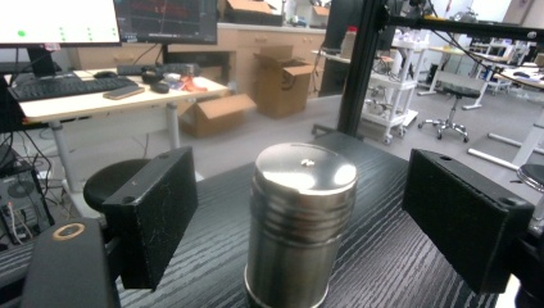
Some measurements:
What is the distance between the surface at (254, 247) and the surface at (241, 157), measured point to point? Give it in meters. About 1.97m apart.
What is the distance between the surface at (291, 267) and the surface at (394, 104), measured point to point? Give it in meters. About 2.65m apart.
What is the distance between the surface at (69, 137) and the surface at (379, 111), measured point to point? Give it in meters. About 2.45m apart.
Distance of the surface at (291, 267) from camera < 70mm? no
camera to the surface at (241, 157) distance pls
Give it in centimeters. Around 207cm.
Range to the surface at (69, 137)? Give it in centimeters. Roughly 136cm.
